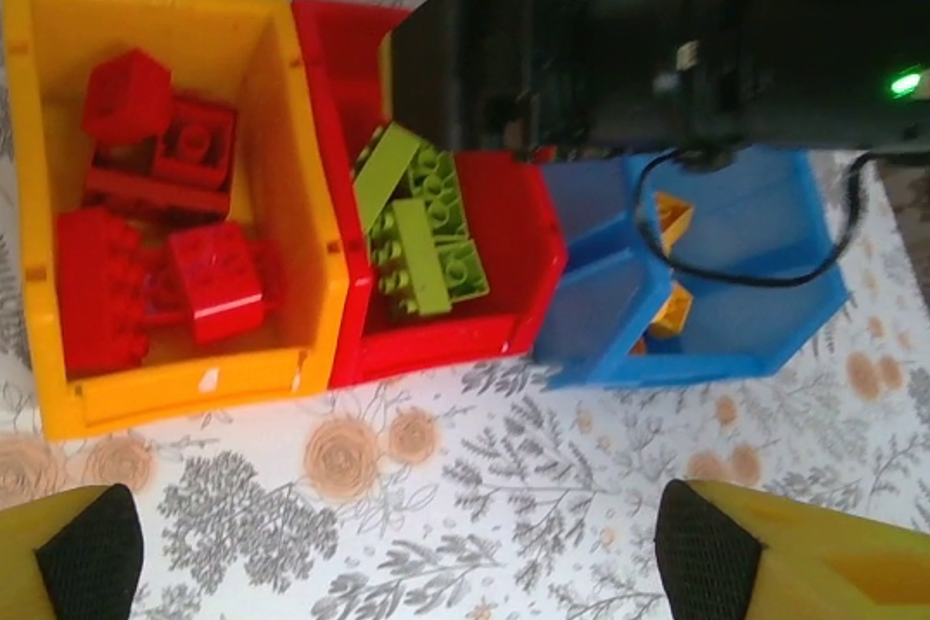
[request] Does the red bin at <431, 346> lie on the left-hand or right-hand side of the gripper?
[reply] right
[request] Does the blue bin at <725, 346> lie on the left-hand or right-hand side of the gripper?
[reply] right
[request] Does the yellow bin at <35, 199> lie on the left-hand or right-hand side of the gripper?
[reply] left
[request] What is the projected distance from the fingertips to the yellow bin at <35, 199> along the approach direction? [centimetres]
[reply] 15.5 cm
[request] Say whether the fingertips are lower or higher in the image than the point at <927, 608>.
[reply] higher
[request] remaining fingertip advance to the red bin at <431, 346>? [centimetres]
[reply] 21.6 cm
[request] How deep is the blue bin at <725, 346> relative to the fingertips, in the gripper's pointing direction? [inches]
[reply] 11.8 in
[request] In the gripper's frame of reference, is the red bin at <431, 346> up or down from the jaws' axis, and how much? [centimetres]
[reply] 10.9 cm down
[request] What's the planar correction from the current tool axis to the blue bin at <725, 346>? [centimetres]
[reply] 21.8 cm to the right, 16.3 cm down
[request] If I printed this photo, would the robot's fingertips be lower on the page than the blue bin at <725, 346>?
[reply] yes
